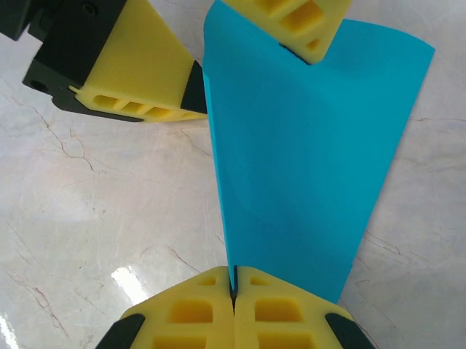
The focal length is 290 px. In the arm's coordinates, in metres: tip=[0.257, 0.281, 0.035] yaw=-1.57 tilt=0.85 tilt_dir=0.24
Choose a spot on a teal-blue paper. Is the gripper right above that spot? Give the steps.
Teal-blue paper: pixel (306, 136)
Going straight down, the gripper lands at: (250, 282)
Offset right in the image ~ 0.028 m
Offset up in the image ~ 0.060 m
Image right, in the arm's axes = (cos(yaw), sin(yaw)) = (cos(-1.57), sin(-1.57)) = (0.001, -1.000)
Image up, in the arm's axes = (-sin(yaw), cos(yaw)) = (1.000, 0.001)
Move = offset right * image right + offset up * image up = 0.028 * (0.001, -1.000) + 0.060 * (1.000, 0.001) = (0.060, -0.028) m
New position = tip + move = (0.257, 0.281) + (0.060, -0.028) = (0.317, 0.253) m
Length of the move = sqrt(0.060**2 + (-0.028)**2) = 0.066 m
Lined up (within 0.02 m)? 0.066 >= 0.02, so no
